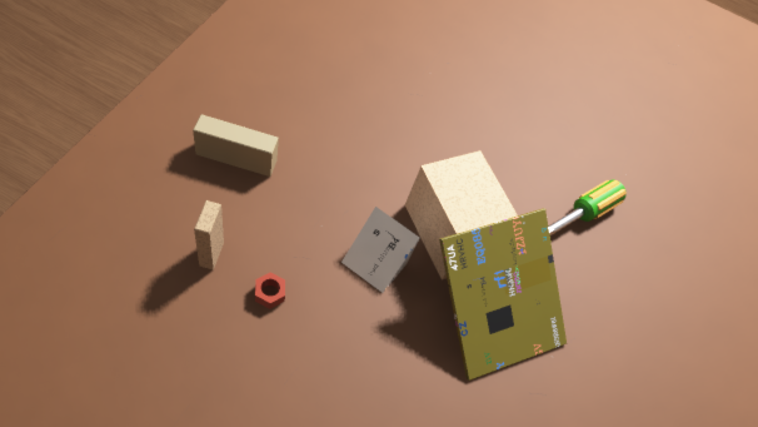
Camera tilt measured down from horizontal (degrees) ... 56
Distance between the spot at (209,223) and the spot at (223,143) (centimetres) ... 11.3
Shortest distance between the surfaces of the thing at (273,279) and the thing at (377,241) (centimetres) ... 5.9
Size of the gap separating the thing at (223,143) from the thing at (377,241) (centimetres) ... 10.9
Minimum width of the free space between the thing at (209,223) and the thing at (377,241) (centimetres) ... 10.9
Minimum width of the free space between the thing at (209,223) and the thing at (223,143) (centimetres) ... 8.4
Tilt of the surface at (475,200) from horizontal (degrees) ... 0
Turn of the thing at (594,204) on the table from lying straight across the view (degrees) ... 35
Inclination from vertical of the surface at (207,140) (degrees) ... 1
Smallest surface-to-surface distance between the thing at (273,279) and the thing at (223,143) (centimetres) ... 11.0
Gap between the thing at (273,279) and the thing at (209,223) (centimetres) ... 4.0
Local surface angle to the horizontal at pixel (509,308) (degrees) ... 35
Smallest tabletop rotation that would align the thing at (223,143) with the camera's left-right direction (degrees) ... 13
